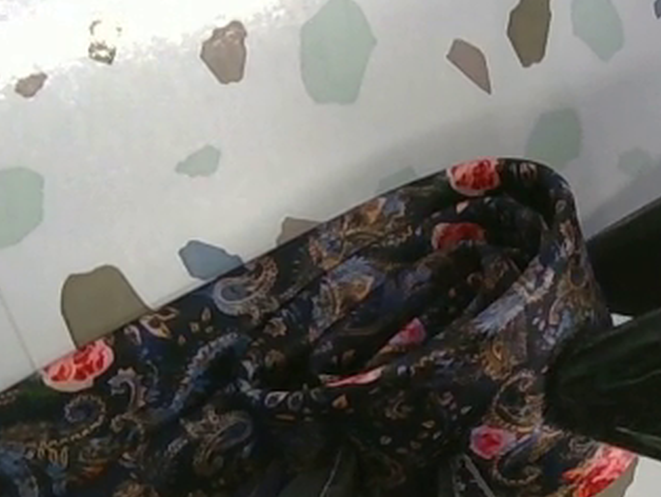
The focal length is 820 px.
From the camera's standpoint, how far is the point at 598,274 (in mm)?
175

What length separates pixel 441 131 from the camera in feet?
0.58

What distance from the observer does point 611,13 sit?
196 millimetres

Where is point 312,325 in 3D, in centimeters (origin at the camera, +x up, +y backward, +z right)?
(-1.5, -15.7, -0.3)

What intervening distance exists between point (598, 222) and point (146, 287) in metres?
0.11

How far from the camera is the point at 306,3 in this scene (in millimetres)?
162

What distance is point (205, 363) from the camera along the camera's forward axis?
152 mm

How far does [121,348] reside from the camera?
0.15 metres

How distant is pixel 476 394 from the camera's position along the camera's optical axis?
0.13m

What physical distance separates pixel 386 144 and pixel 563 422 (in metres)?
0.07

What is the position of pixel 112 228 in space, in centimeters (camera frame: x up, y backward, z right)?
(0.3, -14.9, -3.7)

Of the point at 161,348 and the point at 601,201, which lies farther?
the point at 601,201

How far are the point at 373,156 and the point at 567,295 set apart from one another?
53 mm

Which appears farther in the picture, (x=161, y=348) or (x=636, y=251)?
(x=636, y=251)

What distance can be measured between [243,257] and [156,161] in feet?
0.08

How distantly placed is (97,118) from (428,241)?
64mm

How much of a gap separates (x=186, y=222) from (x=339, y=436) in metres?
0.05

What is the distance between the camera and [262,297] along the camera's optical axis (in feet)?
0.52

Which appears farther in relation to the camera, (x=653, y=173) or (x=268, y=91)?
(x=653, y=173)

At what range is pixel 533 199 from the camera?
15.6 cm

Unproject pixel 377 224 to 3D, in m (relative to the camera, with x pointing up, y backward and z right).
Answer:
(0.005, -0.166, 0.010)

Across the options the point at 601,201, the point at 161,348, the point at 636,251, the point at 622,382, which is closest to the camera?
the point at 622,382

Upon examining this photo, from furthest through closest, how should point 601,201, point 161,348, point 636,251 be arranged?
point 601,201 → point 636,251 → point 161,348
